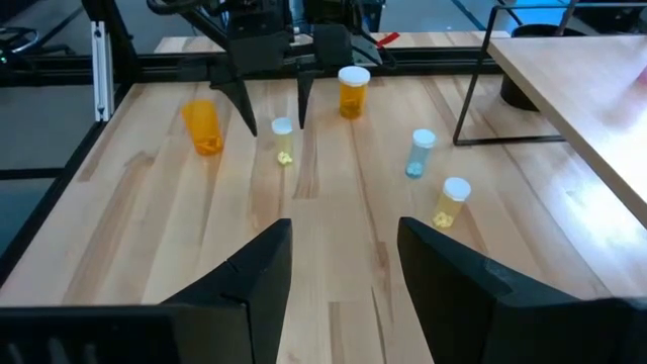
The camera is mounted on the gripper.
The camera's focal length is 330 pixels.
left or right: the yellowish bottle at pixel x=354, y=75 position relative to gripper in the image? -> right
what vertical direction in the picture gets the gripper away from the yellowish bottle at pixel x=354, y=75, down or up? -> down
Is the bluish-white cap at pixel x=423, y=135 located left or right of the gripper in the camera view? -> right
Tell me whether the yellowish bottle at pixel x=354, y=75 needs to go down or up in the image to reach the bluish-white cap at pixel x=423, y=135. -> down
